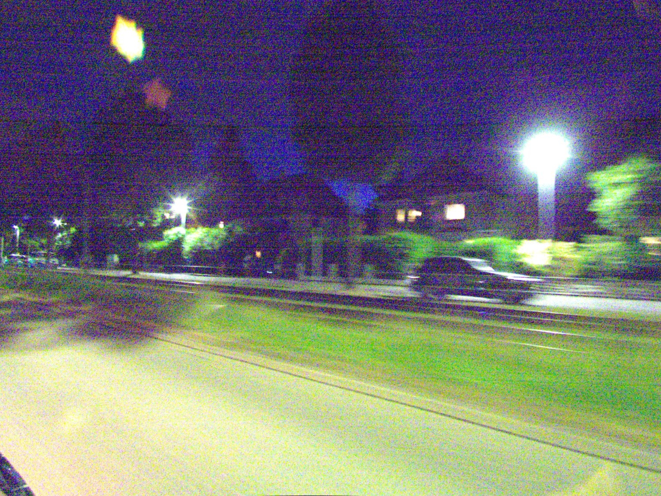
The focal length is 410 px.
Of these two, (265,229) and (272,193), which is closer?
(265,229)

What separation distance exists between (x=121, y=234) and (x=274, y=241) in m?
20.0

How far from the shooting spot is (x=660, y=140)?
17044 millimetres

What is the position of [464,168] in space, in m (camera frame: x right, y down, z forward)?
(11.94, -6.84, 37.21)

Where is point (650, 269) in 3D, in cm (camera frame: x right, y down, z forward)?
(1257, 82, 1675)

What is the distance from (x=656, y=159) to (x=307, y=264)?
18621 mm

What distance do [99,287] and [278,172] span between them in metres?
38.8

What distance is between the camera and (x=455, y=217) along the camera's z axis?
3217 centimetres

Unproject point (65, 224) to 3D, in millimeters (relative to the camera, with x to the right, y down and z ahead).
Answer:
(-27986, -2385, 42385)

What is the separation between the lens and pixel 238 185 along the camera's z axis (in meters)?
51.9

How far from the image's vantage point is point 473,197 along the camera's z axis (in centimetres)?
3127

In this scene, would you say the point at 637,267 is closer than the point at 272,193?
Yes

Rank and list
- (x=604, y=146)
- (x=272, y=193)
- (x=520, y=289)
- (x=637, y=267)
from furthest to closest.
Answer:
(x=272, y=193)
(x=604, y=146)
(x=637, y=267)
(x=520, y=289)

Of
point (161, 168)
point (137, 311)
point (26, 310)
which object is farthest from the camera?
point (161, 168)

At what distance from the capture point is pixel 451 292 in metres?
15.1

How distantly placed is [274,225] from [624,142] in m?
31.9

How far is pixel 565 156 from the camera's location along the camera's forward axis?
2009 cm

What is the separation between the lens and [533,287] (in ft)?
45.1

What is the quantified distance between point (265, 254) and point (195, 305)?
3066 cm

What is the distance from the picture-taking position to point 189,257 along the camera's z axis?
1387 inches

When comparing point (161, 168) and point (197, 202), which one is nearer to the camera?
point (161, 168)

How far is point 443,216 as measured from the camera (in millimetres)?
32802

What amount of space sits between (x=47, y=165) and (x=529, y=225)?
44895mm
